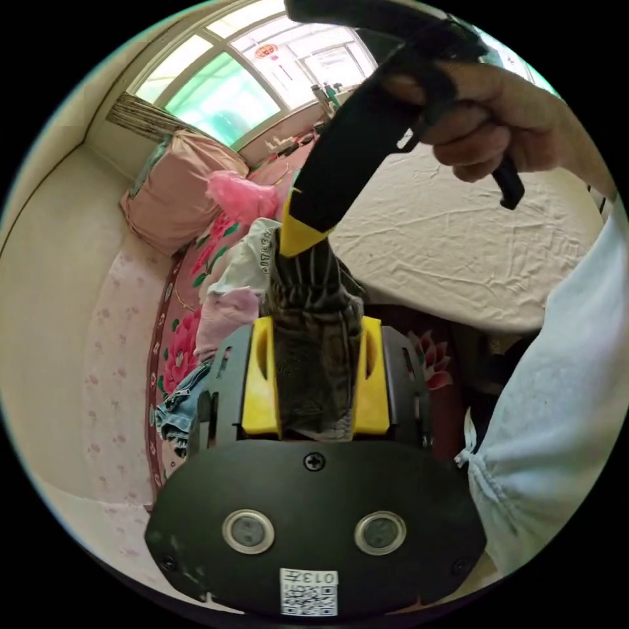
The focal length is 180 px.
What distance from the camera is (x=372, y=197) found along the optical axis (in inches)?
14.08

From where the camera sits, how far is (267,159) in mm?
1111

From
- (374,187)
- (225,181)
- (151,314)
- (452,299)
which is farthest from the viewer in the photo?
(151,314)

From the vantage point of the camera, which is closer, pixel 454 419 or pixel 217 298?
pixel 454 419

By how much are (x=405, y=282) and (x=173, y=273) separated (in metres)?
1.748

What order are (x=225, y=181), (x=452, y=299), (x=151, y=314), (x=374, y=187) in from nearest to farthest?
(x=452, y=299)
(x=374, y=187)
(x=225, y=181)
(x=151, y=314)

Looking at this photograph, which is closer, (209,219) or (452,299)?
(452,299)

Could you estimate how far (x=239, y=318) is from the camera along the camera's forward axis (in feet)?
1.353

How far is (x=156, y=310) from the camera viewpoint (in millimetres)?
1199

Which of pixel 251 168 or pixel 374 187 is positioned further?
pixel 251 168

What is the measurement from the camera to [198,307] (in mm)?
841

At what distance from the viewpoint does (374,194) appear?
35.7 cm

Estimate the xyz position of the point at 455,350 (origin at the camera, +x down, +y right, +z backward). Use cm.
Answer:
(5.3, 23.7, -26.0)

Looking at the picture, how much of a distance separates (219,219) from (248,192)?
2.322ft

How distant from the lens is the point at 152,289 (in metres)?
1.197

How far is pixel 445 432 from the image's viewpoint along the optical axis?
0.742ft

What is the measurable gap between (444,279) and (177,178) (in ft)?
5.588

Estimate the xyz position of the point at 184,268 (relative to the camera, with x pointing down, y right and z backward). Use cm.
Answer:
(-38.9, -102.7, -117.4)

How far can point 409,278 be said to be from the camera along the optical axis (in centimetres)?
26.0

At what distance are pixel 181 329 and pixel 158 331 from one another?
49.6 cm

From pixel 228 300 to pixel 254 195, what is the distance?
0.528 m

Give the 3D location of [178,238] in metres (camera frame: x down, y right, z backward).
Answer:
(-0.715, -1.225, -1.256)

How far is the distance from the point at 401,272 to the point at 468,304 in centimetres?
11.4
